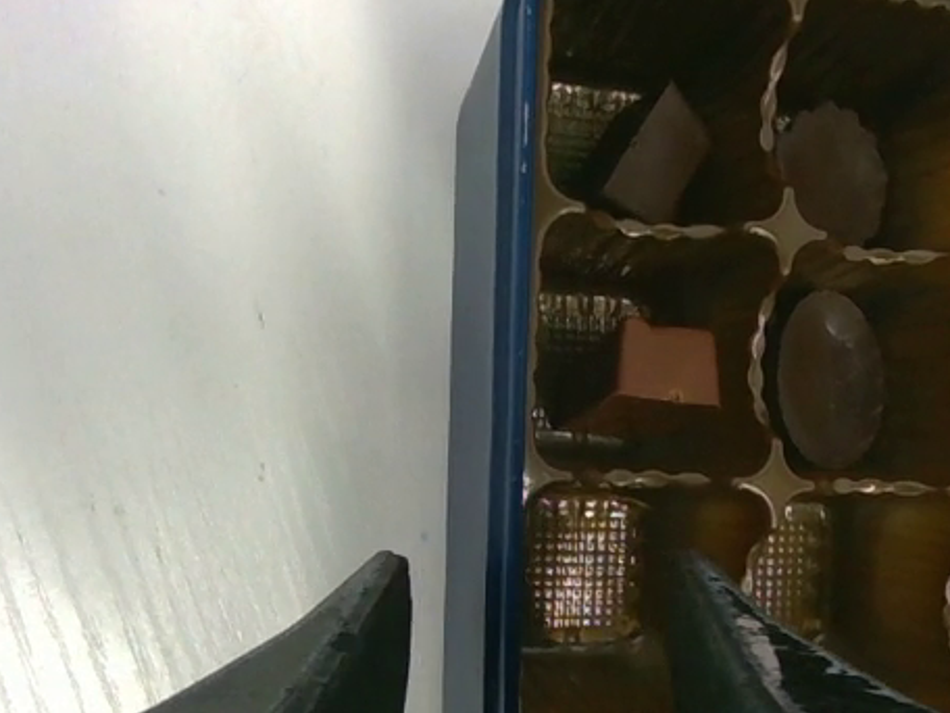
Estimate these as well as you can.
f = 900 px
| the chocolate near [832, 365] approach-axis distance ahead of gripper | 5.2 cm |
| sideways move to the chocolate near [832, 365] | 6.1 cm to the right |
